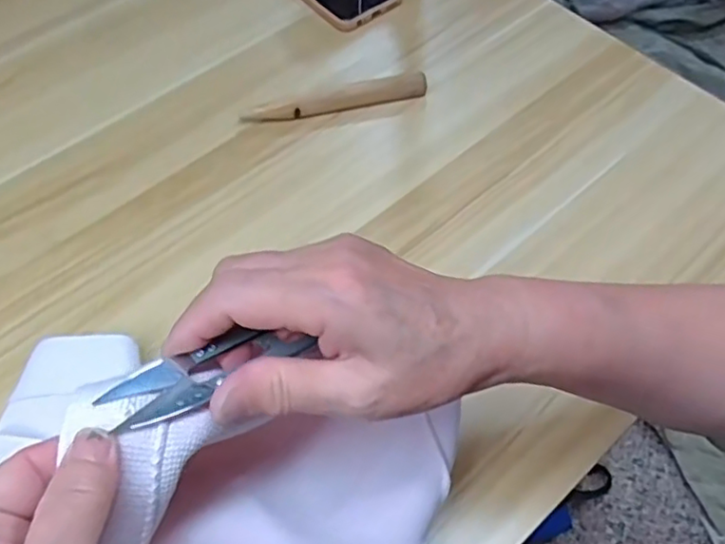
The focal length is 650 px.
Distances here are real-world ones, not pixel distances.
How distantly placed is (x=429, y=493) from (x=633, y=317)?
12.8 cm

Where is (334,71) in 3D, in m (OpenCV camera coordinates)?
(-0.025, -0.179, 0.578)

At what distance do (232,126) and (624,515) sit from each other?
2.992ft

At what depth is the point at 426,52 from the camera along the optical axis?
602 millimetres

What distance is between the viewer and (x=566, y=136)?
554 mm

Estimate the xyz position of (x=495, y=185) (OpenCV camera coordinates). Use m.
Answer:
(0.106, -0.069, 0.517)

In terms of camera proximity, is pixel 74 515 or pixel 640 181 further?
pixel 640 181

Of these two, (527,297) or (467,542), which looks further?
(467,542)

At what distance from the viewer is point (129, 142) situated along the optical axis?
0.54 metres

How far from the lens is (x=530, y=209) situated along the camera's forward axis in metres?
0.51

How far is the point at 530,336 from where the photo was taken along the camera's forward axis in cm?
25.1

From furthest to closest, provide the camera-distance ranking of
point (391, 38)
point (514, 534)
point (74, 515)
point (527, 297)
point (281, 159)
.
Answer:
point (391, 38)
point (281, 159)
point (514, 534)
point (527, 297)
point (74, 515)

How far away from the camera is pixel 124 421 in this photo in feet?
0.70

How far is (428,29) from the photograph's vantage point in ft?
2.00

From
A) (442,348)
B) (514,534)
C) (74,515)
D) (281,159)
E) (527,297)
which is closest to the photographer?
(74,515)

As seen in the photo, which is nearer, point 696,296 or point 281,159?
point 696,296

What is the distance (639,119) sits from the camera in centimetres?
55.4

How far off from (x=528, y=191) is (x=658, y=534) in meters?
0.80

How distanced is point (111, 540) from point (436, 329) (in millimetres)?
132

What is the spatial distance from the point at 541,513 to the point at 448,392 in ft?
0.67

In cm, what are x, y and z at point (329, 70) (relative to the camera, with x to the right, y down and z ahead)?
(-3.0, -17.9, 57.4)

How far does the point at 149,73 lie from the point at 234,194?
169mm

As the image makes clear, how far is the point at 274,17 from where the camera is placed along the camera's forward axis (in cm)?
61.1
